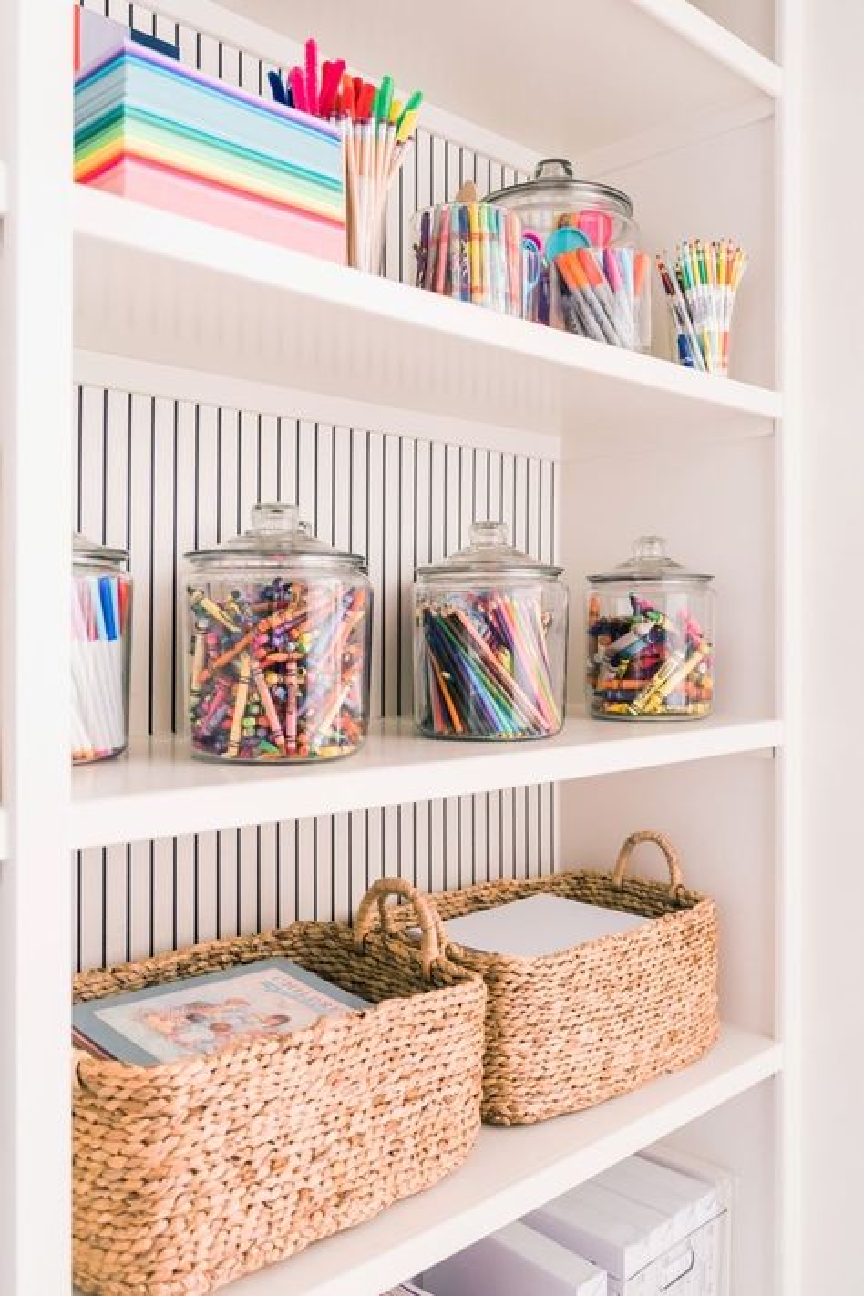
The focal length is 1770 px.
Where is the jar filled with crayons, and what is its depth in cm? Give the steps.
Pixel: (277, 644)
Opposite edges: (277, 504), (277, 759)
Apparent size = 759 - 504 = 255 px
True size ≈ 23.4 cm
Depth = focal length * true size / apparent size = 1770 * 23.4 / 255 = 162.4 cm
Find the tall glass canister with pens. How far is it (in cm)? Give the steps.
Pixel: (489, 642)
Opposite edges: (489, 522), (491, 740)
Apparent size = sqrt((491 - 489)^2 + (740 - 522)^2) = 218 px
True size ≈ 22.6 cm
Depth = focal length * true size / apparent size = 1770 * 22.6 / 218 = 183.5 cm
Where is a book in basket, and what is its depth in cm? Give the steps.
Pixel: (208, 1012)
Opposite edges: (73, 1034), (365, 1001)
Apparent size = sqrt((365 - 73)^2 + (1034 - 1001)^2) = 294 px
True size ≈ 26.9 cm
Depth = focal length * true size / apparent size = 1770 * 26.9 / 294 = 161.9 cm
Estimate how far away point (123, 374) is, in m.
1.745
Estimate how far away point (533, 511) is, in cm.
226.1
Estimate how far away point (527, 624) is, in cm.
183.1
